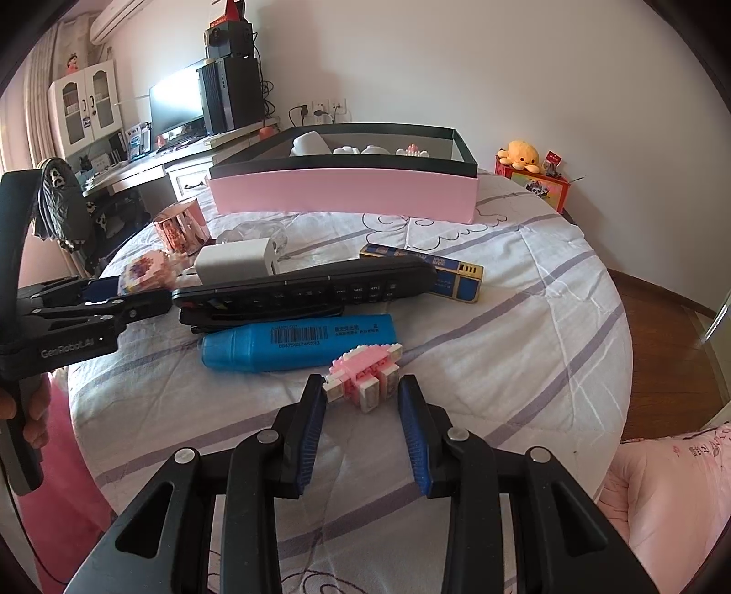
Operator: How far apart, point to point, are the blue marker seen at (297, 350) and the point at (326, 105)?
a) 299.0 cm b) 142.5 cm
Robot: b
Operator: For this image, determine the depth of the point at (414, 206).
a) 12.8 cm b) 24.4 cm c) 46.8 cm
Robot: b
Operator: Determine the distance from the point at (414, 206) to the point at (349, 135).
a) 54.7 cm b) 12.6 cm c) 6.1 cm d) 26.3 cm
Robot: d
Operator: need distance the point at (217, 251) to the point at (314, 390)
a) 5.4 cm b) 11.4 cm
Robot: b
Operator: The point at (326, 105) further away than the blue marker seen at (297, 350)?
a) No b) Yes
Robot: b
Operator: How much distance separates the camera from the point at (314, 390)?
a) 10.3 cm b) 5.9 cm c) 17.8 cm
Robot: a
Operator: How far does the camera sit from the point at (349, 135)?
a) 40.3 cm b) 76.2 cm
Robot: a
